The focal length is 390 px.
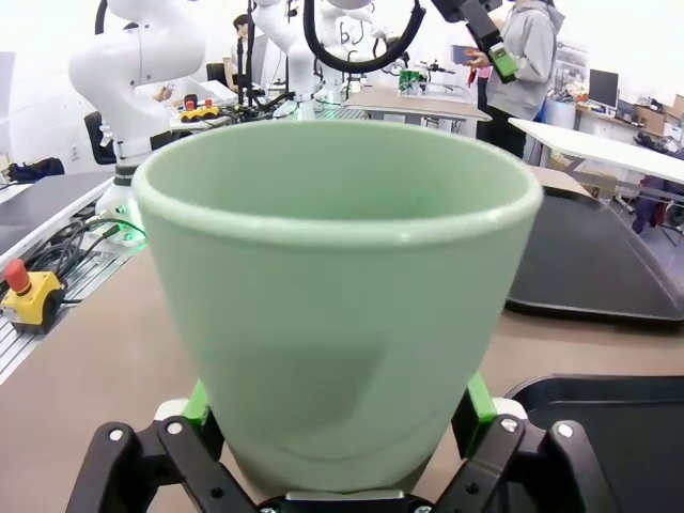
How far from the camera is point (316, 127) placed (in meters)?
0.11

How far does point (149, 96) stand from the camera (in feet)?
1.92

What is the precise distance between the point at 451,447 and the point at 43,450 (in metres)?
0.24

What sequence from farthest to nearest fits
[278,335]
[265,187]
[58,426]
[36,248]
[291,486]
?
[36,248], [58,426], [265,187], [291,486], [278,335]

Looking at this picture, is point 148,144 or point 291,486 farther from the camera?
point 148,144

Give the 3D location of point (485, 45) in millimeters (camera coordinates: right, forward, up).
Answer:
(171, 391, 265)

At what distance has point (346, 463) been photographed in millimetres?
80

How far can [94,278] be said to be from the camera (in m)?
0.57

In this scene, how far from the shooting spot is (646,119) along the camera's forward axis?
2.84 meters

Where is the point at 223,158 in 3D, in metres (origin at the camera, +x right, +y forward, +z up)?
(-0.032, 0.098, 0.029)

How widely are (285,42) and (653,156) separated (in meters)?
1.67

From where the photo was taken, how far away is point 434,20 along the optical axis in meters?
3.33

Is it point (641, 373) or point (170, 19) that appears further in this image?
point (170, 19)

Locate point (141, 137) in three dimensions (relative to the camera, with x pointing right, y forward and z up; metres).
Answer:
(-0.348, 0.579, 0.222)

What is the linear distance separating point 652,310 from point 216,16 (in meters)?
4.36

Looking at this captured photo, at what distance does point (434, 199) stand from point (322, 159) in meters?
0.04

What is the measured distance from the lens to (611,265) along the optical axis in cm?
36.7

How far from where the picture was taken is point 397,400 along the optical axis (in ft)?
0.22

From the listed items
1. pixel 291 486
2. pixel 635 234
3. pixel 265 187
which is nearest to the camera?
pixel 291 486

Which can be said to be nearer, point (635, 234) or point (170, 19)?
point (635, 234)

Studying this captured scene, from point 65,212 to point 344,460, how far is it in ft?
2.78

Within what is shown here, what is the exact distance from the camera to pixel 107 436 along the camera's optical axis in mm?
80

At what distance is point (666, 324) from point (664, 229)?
3754mm
